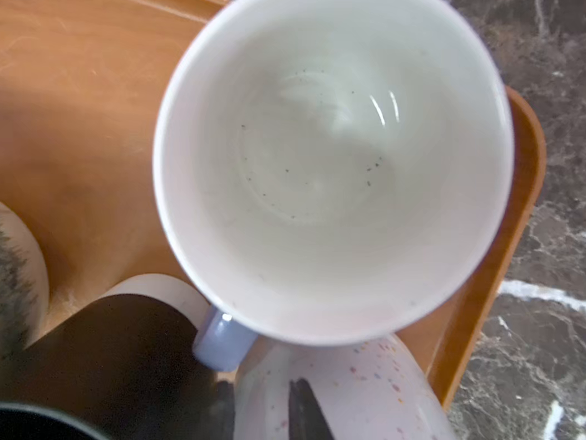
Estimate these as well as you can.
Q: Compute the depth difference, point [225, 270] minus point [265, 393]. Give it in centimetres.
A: -2.5 cm
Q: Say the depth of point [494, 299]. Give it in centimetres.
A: 20.0 cm
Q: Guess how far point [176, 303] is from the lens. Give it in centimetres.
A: 16.6 cm
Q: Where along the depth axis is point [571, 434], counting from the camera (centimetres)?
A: 21.9 cm
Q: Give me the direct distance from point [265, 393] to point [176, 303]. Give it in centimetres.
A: 5.9 cm
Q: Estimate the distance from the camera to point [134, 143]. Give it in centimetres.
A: 17.3 cm
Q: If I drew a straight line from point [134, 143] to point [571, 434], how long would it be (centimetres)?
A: 26.4 cm
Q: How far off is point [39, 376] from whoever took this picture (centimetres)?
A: 10.2 cm
